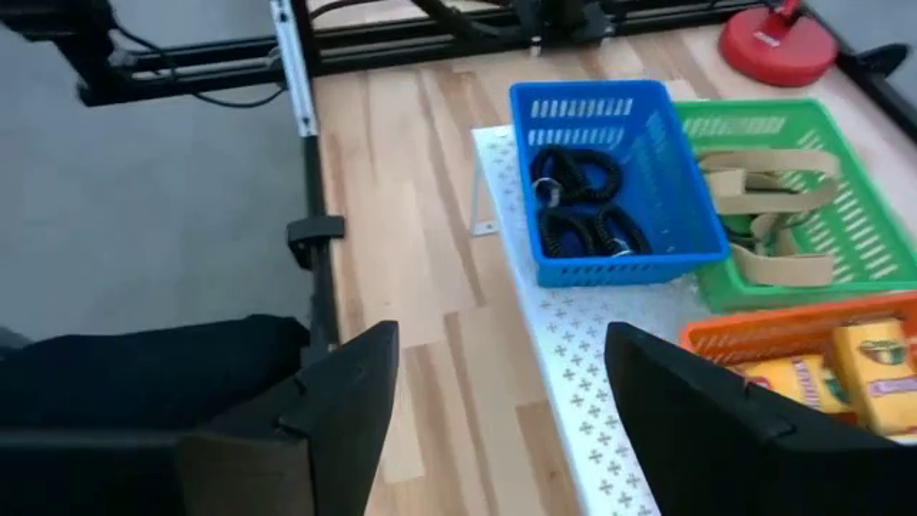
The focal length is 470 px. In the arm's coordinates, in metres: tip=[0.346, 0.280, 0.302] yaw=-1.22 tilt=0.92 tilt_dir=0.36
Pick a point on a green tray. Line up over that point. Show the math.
Green tray: pixel (851, 230)
Spot straight below the gripper: (477, 489)
Offset right in the picture ≈ 0.239 m
Offset up in the picture ≈ 0.132 m
Picture right, in the arm's axes = (cos(yaw), sin(yaw)) = (cos(-1.22), sin(-1.22)) = (0.344, -0.939)
Picture up, in the arm's axes = (-sin(yaw), cos(yaw)) = (0.939, 0.344)
Move = offset right × picture right + offset up × picture up = 0.239 × (0.344, -0.939) + 0.132 × (0.939, 0.344) = (0.206, -0.179) m
Goal = tip + move = (0.346, 0.280) + (0.206, -0.179) = (0.552, 0.101) m
Distance to move = √(0.206² + (-0.179)²) = 0.273 m
Already lined up (within 0.02 m)? 0.273 ≥ 0.02, so no
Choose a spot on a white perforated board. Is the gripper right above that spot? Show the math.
White perforated board: pixel (568, 314)
Spot straight below the gripper: (477, 489)
Offset right in the picture ≈ 0.059 m
Offset up in the picture ≈ 0.091 m
Picture right, in the arm's axes = (cos(yaw), sin(yaw)) = (cos(-1.22), sin(-1.22)) = (0.344, -0.939)
Picture up, in the arm's axes = (-sin(yaw), cos(yaw)) = (0.939, 0.344)
Move = offset right × picture right + offset up × picture up = 0.059 × (0.344, -0.939) + 0.091 × (0.939, 0.344) = (0.106, -0.024) m
Goal = tip + move = (0.346, 0.280) + (0.106, -0.024) = (0.452, 0.256) m
Distance to move = √(0.106² + (-0.024)²) = 0.109 m
Lined up (within 0.02 m)? 0.109 ≥ 0.02, so no
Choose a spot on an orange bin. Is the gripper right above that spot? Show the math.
Orange bin: pixel (755, 336)
Spot straight below the gripper: (477, 489)
Offset right in the picture ≈ 0.150 m
Offset up in the picture ≈ 0.058 m
Picture right, in the arm's axes = (cos(yaw), sin(yaw)) = (cos(-1.22), sin(-1.22)) = (0.344, -0.939)
Picture up, in the arm's axes = (-sin(yaw), cos(yaw)) = (0.939, 0.344)
Move = offset right × picture right + offset up × picture up = 0.150 × (0.344, -0.939) + 0.058 × (0.939, 0.344) = (0.106, -0.121) m
Goal = tip + move = (0.346, 0.280) + (0.106, -0.121) = (0.452, 0.159) m
Distance to move = √(0.106² + (-0.121)²) = 0.161 m
Lined up (within 0.02 m)? 0.161 ≥ 0.02, so no
